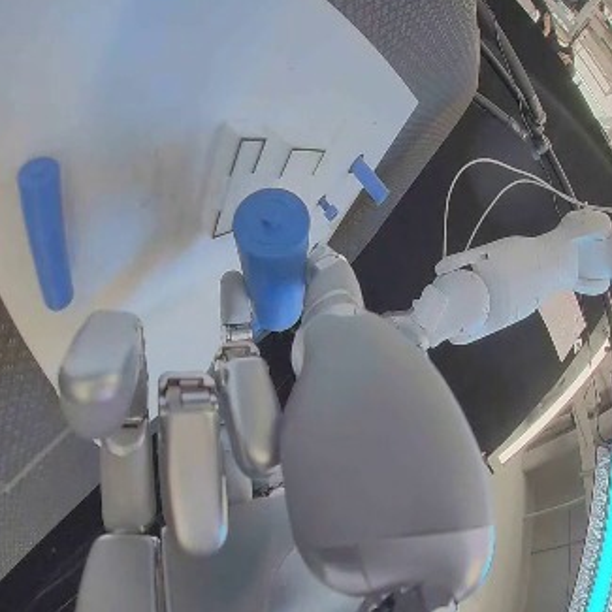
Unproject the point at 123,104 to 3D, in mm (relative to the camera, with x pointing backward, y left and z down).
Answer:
(-67, 63, -60)

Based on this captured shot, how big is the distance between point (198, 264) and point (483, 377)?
1161mm

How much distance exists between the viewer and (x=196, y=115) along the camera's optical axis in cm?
9.6

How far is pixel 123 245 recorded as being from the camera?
0.107 meters

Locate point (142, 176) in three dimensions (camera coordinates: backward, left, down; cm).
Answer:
(-9.4, 7.0, -4.8)

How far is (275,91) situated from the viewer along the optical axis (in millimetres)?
120

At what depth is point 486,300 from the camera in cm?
31.8

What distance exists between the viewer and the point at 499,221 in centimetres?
63.8

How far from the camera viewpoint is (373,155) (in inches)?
11.23

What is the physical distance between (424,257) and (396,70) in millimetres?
648

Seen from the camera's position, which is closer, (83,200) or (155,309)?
(83,200)

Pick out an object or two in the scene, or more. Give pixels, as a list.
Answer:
- blue peg (273,257)

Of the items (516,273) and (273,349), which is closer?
(516,273)

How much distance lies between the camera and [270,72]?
0.108m

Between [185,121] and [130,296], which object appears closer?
[185,121]

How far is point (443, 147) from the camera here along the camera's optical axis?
60.7cm

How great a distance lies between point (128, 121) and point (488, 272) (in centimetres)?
42.3

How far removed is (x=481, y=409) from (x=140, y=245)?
49.34 inches
